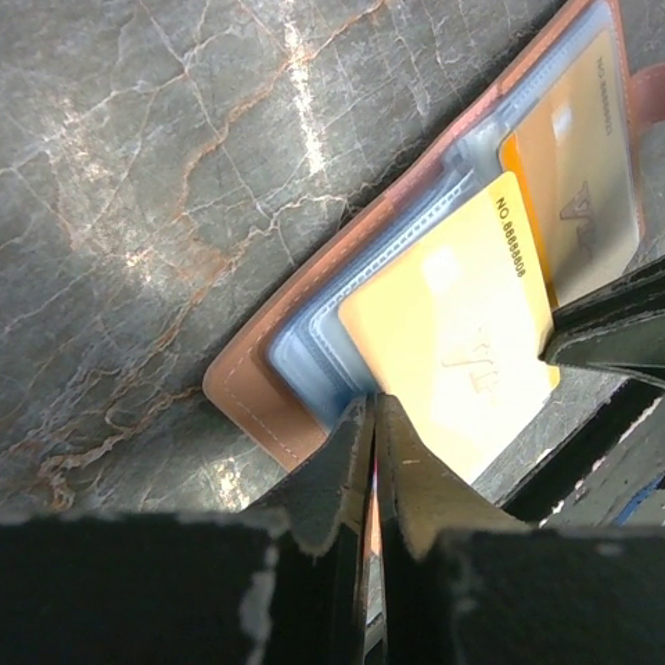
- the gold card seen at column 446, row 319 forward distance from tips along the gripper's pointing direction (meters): 0.018
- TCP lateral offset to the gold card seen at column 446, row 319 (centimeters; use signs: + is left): -1.9
